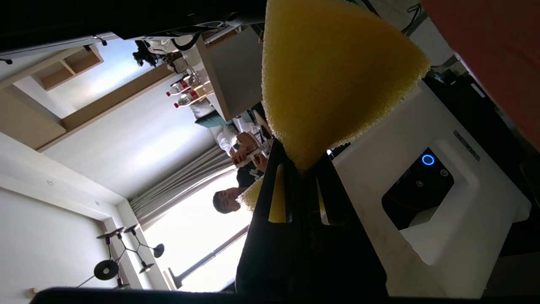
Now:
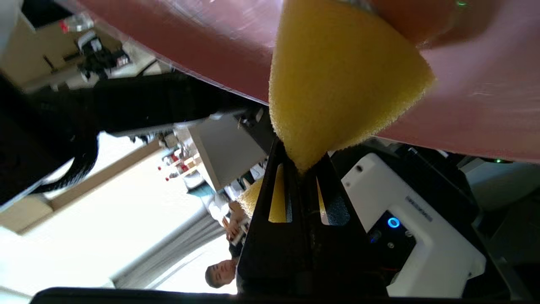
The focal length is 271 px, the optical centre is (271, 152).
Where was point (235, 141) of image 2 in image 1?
[247, 69]
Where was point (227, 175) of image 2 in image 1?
[238, 104]
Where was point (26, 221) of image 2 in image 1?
[43, 139]
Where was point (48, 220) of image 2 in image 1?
[63, 139]
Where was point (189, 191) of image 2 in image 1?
[197, 120]
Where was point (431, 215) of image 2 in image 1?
[479, 153]
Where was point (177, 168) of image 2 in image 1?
[187, 94]
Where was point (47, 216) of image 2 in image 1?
[62, 136]
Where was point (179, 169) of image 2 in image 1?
[188, 95]
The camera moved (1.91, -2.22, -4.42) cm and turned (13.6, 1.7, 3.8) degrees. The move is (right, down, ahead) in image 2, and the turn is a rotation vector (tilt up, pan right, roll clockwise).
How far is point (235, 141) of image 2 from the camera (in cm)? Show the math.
Match in image 1: (247, 69)
Lens distortion: small
With the camera's turn undone = (247, 69) rotated by (-13.6, -1.7, -3.8) degrees = (237, 138)
Parallax in y = 138 - 141 = -3 px, too small to triangulate
Estimated depth: about 166.7 cm
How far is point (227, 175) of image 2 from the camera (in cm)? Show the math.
Match in image 1: (238, 104)
Lens distortion: small
With the camera's turn undone = (238, 104) rotated by (-13.6, -1.7, -3.8) degrees = (229, 171)
Parallax in y = 171 - 175 = -4 px, too small to triangulate
Estimated depth: about 171.5 cm
